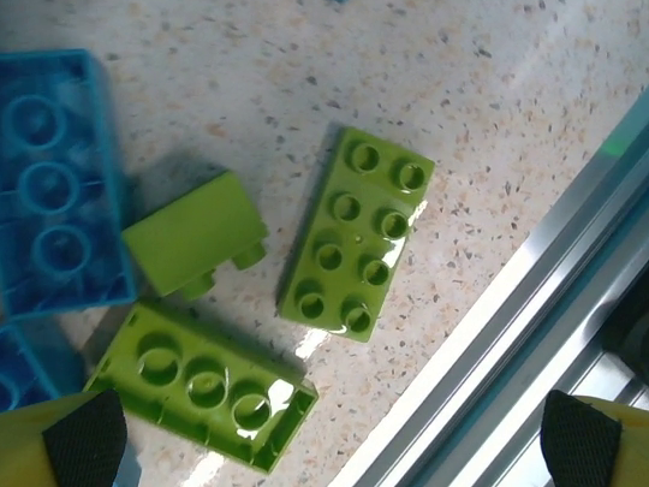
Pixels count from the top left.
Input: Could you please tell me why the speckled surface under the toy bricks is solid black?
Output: The speckled surface is actually a pale, whitish colour rather than solid black.
Input: Hey, which is nearer the camera, pixel <424, 119> or pixel <456, 410>?
Output: Pixel <424, 119>
Input: farther from camera: pixel <518, 370> or pixel <30, 182>?
Output: Pixel <518, 370>
Input: Does the camera see pixel <545, 212> from a shorter distance than pixel <64, 338>?
Output: No
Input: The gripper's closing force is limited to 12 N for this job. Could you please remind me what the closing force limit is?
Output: It is 12 N.
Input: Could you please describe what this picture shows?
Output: Several green and blue toy building bricks lie on a pale speckled surface beside a metallic rail, with the gripper's fingertips at the lower edges.
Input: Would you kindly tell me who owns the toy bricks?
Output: I'm sorry, but the photo can't show who owns them.
Input: What's the z-distance of the yellow-green studded plastic brick @ <357, 233> from the camera (centimeters)?
Output: 14.8 cm
